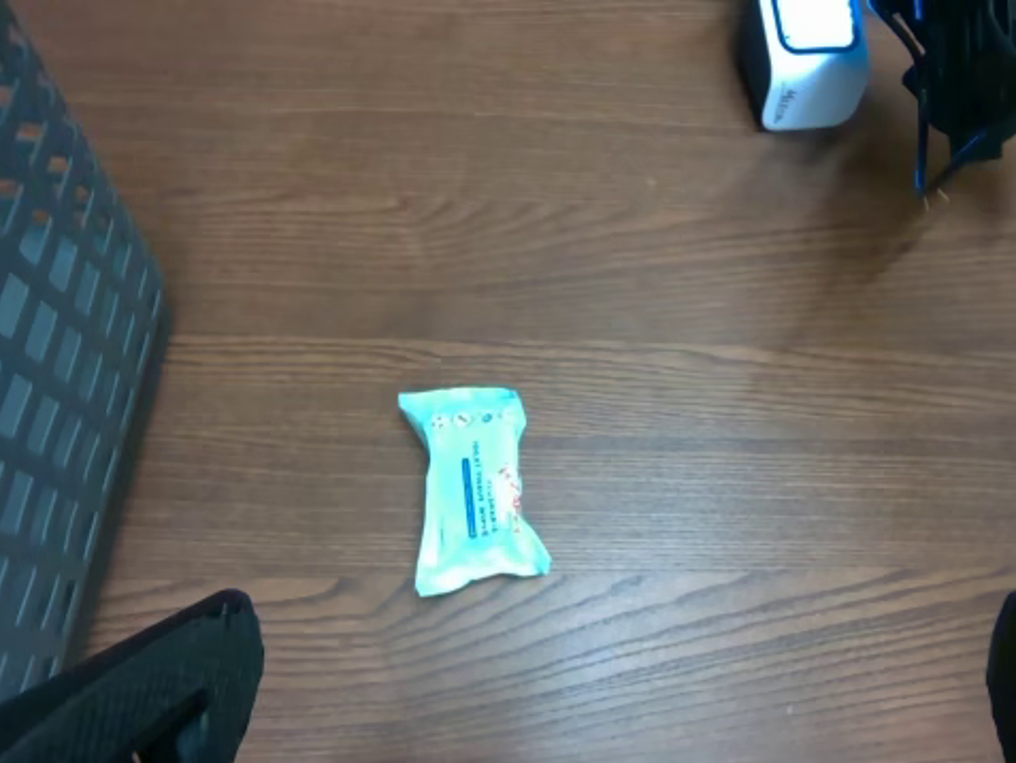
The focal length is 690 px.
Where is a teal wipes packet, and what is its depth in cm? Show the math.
Pixel: (480, 542)
Edge pixels: (466, 389), (483, 576)
Span in the image = sqrt((483 - 466)^2 + (576 - 389)^2) = 188 px
Physical span ≈ 11.7 cm
Distance = focal length * physical span / span in the image = 690 * 11.7 / 188 = 42.9 cm
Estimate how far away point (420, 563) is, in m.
0.39
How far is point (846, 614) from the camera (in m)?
0.44
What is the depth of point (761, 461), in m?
0.48
